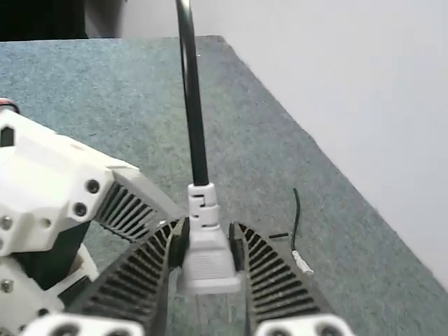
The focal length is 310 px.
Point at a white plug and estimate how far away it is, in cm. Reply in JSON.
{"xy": [207, 273], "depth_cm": 11.9}
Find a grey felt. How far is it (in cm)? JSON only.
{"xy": [109, 94], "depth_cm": 54.7}
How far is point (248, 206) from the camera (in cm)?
48.4
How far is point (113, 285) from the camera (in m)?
0.081
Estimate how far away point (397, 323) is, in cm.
43.5
